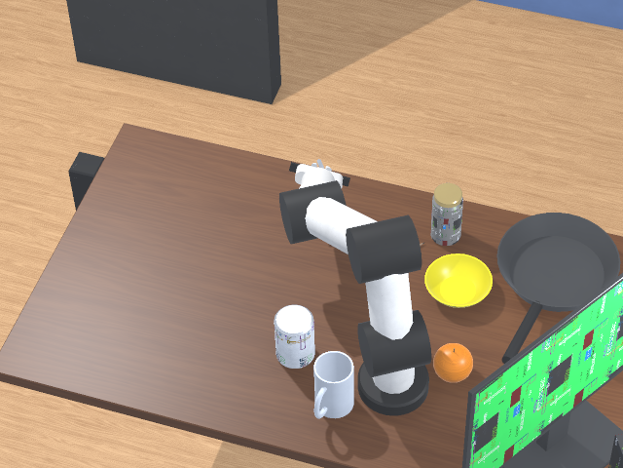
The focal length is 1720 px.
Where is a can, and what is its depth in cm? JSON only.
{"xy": [294, 336], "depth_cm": 318.8}
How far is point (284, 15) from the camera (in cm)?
514.8
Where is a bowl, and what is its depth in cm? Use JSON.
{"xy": [458, 280], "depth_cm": 339.4}
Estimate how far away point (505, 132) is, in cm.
482.0
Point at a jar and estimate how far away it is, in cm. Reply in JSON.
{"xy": [447, 214], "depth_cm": 337.7}
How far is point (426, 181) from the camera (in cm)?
470.6
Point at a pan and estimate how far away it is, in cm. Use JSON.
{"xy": [555, 265], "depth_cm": 341.2}
